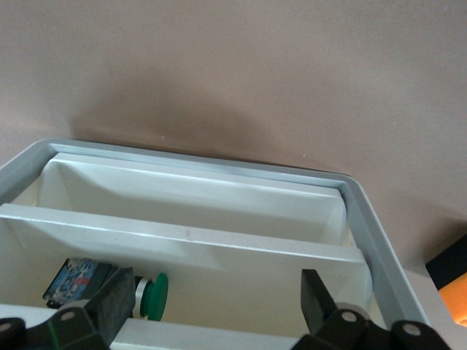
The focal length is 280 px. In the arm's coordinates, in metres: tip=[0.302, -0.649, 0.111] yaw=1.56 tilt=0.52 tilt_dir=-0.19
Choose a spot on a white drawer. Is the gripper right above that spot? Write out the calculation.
White drawer: pixel (182, 240)
Where the gripper would land: (218, 284)
Error right in the image ≈ -0.027 m
Error up in the image ≈ 0.005 m
Image right, in the arm's axes = (cos(yaw), sin(yaw)) = (cos(1.56), sin(1.56)) = (0.011, 1.000)
Image up, in the arm's axes = (-sin(yaw), cos(yaw)) = (-1.000, 0.011)
Move = error right * image right + error up * image up = -0.027 * (0.011, 1.000) + 0.005 * (-1.000, 0.011) = (-0.005, -0.027) m
New position = tip + move = (0.302, -0.649) + (-0.005, -0.027) = (0.297, -0.676) m
Distance to move = sqrt((-0.005)^2 + (-0.027)^2) = 0.027 m
Lined up (within 0.02 m)? 0.027 >= 0.02, so no
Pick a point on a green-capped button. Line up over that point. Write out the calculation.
Green-capped button: pixel (150, 294)
Where the gripper would land: (218, 284)
Error right in the image ≈ -0.052 m
Error up in the image ≈ -0.036 m
Image right, in the arm's axes = (cos(yaw), sin(yaw)) = (cos(1.56), sin(1.56)) = (0.011, 1.000)
Image up, in the arm's axes = (-sin(yaw), cos(yaw)) = (-1.000, 0.011)
Move = error right * image right + error up * image up = -0.052 * (0.011, 1.000) + (-0.036) * (-1.000, 0.011) = (0.035, -0.052) m
New position = tip + move = (0.302, -0.649) + (0.035, -0.052) = (0.337, -0.701) m
Distance to move = sqrt(0.035^2 + (-0.052)^2) = 0.063 m
Lined up before the move (within 0.02 m)? 0.063 >= 0.02, so no
